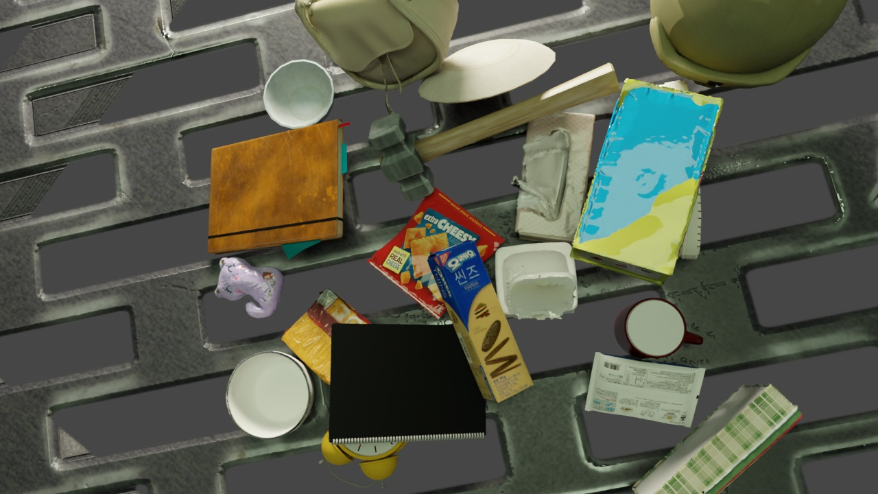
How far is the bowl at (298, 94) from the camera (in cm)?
93.3
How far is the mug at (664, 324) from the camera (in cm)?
79.9
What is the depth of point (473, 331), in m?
0.790
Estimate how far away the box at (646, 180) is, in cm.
75.4
